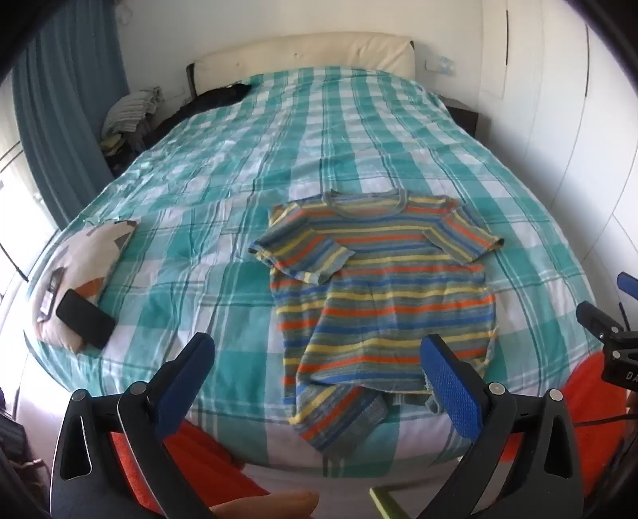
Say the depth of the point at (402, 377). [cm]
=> About 23.7 cm.
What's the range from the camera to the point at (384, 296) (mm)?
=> About 303 mm.
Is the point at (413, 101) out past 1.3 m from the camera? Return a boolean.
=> False
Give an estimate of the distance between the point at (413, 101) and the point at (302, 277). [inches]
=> About 37.1 in.
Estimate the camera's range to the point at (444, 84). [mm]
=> About 1198 mm.
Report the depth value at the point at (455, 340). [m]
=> About 0.248 m.
